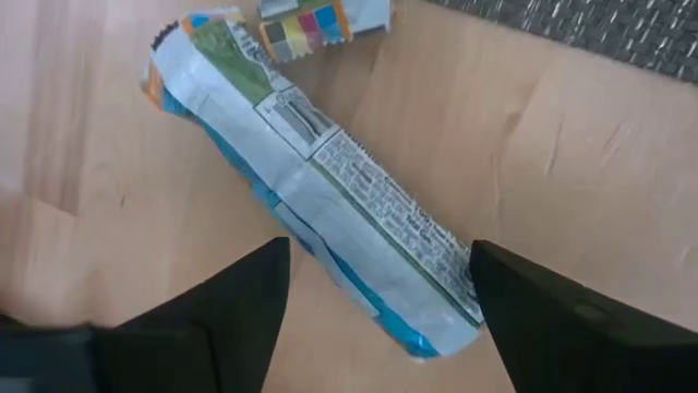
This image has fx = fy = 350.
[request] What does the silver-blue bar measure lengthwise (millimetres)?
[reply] 121
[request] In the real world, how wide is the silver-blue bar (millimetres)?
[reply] 31
